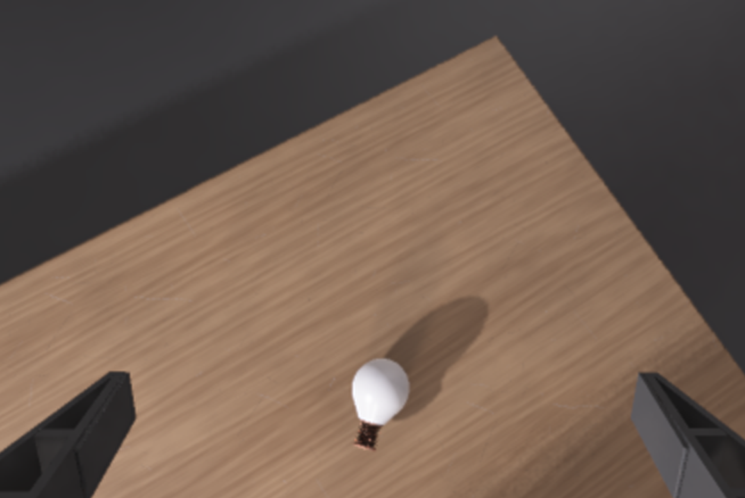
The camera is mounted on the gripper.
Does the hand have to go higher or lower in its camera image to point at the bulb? down
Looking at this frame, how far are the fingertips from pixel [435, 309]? 266 mm
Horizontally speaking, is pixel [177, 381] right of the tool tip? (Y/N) N
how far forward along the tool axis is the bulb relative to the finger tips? 176 mm
